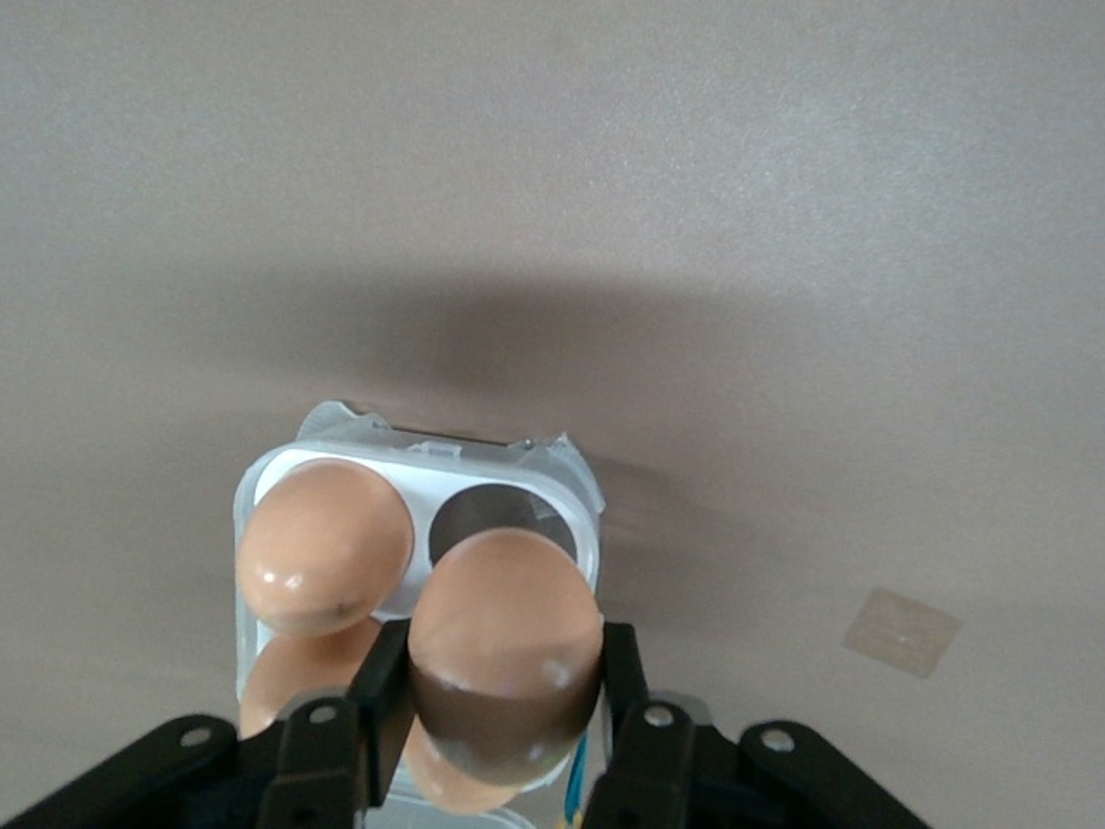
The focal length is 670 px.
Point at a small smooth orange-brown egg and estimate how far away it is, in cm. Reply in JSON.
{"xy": [328, 539], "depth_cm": 16.7}
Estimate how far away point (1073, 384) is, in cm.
18.4
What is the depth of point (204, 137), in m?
0.198
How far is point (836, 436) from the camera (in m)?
0.195
